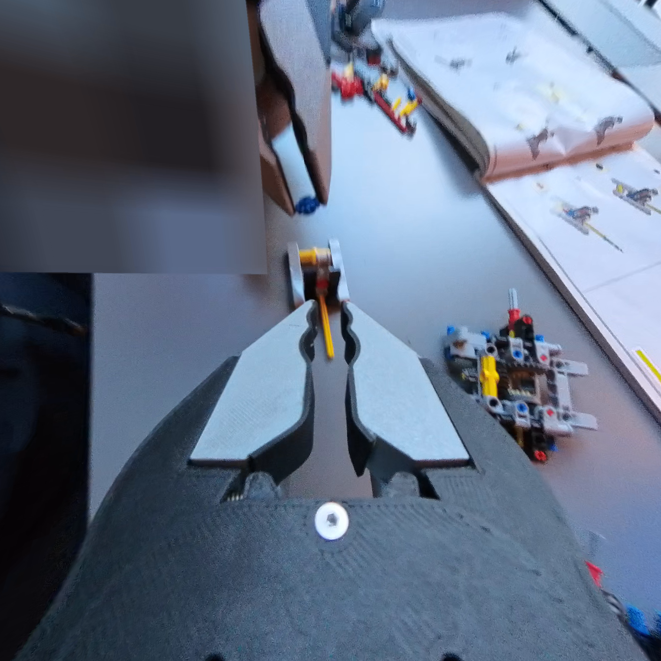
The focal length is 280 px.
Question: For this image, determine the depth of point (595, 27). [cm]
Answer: ~38.6 centimeters

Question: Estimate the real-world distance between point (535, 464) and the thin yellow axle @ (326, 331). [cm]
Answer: ~15.5 centimeters

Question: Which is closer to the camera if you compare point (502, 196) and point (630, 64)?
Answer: Point (502, 196)

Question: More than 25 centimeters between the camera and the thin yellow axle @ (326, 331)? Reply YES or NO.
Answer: NO

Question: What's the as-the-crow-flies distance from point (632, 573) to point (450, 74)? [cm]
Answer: ~44.1 centimeters

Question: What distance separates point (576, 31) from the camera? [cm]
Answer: ~37.9 centimeters

